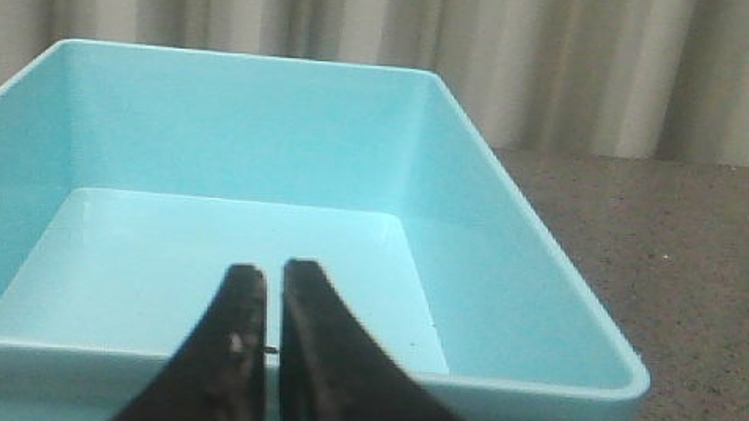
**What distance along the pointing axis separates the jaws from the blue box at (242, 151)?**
About 15in.

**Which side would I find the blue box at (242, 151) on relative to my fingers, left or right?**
Left.

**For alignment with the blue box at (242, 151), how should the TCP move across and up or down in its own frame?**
Left 1in, down 5in.

